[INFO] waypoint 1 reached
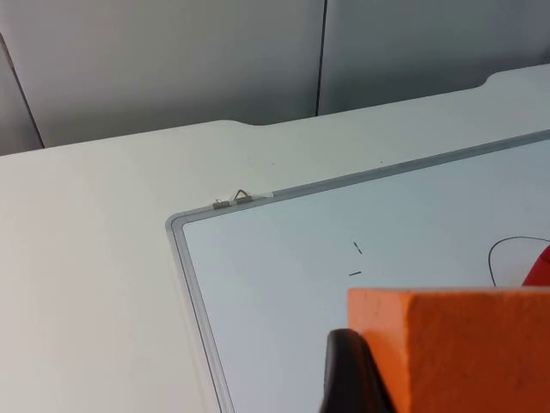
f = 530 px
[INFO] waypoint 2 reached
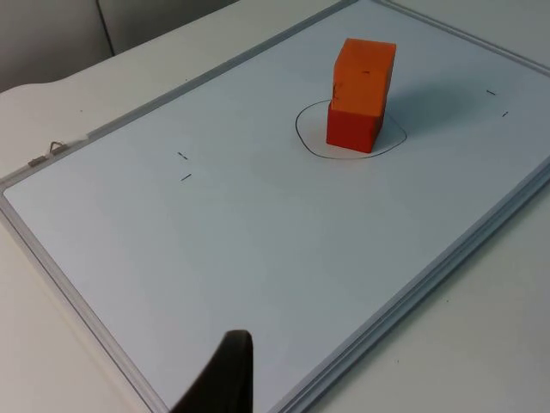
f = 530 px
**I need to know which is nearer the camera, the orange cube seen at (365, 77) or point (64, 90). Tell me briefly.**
That would be the orange cube seen at (365, 77).

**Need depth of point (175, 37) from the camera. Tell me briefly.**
I'd say 29.8 inches.

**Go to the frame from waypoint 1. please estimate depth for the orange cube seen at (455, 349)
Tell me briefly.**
3.6 inches from the camera.

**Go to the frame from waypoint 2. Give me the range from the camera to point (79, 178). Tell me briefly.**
Approximately 22.3 inches.

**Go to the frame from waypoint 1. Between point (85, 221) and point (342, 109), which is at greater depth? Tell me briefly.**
Point (342, 109) sits farther back.

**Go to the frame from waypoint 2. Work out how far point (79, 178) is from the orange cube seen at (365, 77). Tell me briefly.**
Looks like 12.4 inches.

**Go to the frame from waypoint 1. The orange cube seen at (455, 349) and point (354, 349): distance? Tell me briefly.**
0.8 inches or so.

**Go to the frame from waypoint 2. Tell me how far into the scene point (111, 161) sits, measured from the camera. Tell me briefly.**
22.9 inches, roughly.

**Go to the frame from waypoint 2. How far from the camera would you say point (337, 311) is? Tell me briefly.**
Looks like 17.4 inches.

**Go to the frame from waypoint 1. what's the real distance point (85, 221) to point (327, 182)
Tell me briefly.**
Close to 11.0 inches.

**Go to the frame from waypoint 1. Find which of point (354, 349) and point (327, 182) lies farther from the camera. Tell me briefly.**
The farther one is point (327, 182).

